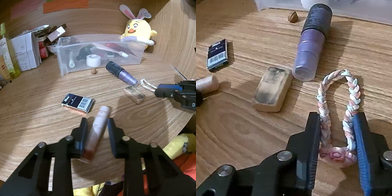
- Can you tell me whether the purple bottle at (311, 47) or point (249, 49) is closer to the camera?
- The purple bottle at (311, 47).
- From where this photo was taken, how far away is the wooden block at (272, 93)? No need to be exact. Say it as you would aloud.
- One hundred fifty-two millimetres.
- How far off is point (216, 171) from whoever took this picture? No need to be exact. Say it as you would aloud.
- Seventy-five millimetres.
- Say the depth of point (362, 52). No need to be exact. Say it as you would aloud.
- One hundred sixty-nine millimetres.
- depth from camera for point (307, 80)
No need to be exact. Say it as you would aloud.
- One hundred sixty-four millimetres.
- In this picture, how far from the camera is point (235, 19)? No need to be exact. Say it as you would aloud.
- Two hundred eighty-two millimetres.
- how far the wooden block at (272, 93) from the purple bottle at (311, 47)
No need to be exact. Say it as you would aloud.
- Fifty-one millimetres.
